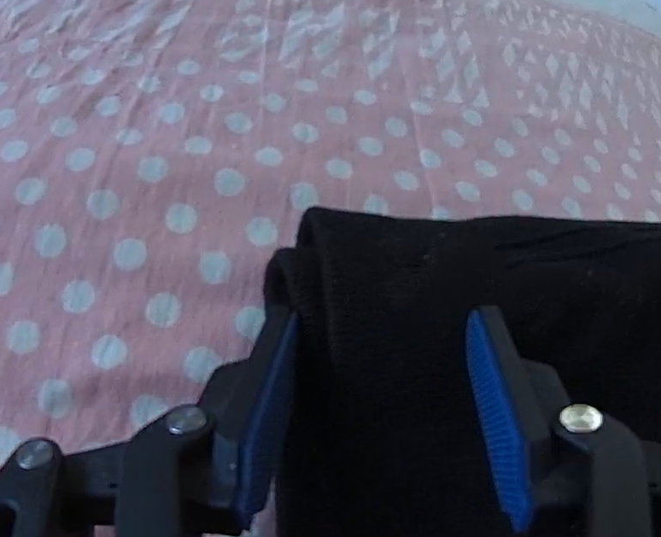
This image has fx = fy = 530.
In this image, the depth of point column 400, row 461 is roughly 4 in.
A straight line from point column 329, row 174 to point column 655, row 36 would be 14 in long.
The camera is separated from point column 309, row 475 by 4 in.
